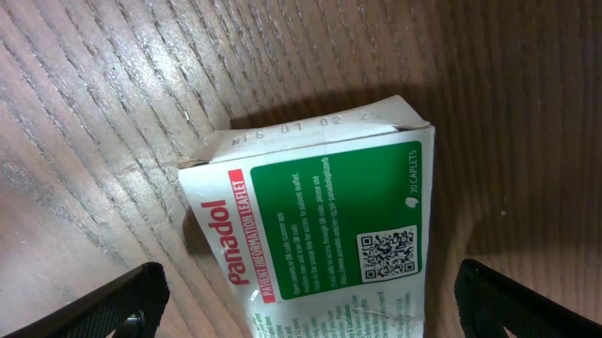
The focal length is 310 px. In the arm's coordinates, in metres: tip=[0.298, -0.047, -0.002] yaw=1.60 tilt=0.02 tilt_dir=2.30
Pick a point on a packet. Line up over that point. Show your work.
Packet: at (308, 188)
Where the gripper would land: (299, 277)
Error right in the image: about 0.002 m
Error up in the image: about 0.041 m
Image right, in the arm's axes = (cos(yaw), sin(yaw)) = (cos(1.60), sin(1.60)) = (-0.029, 1.000)
Image up, in the arm's axes = (-sin(yaw), cos(yaw)) = (-1.000, -0.029)
Move = error right * image right + error up * image up = 0.002 * (-0.029, 1.000) + 0.041 * (-1.000, -0.029) = (-0.041, 0.001) m
Goal = tip + move = (0.298, -0.047) + (-0.041, 0.001) = (0.257, -0.046) m
Length of the move = sqrt((-0.041)^2 + 0.001^2) = 0.041 m
Already lined up (within 0.02 m)? 0.041 >= 0.02, so no
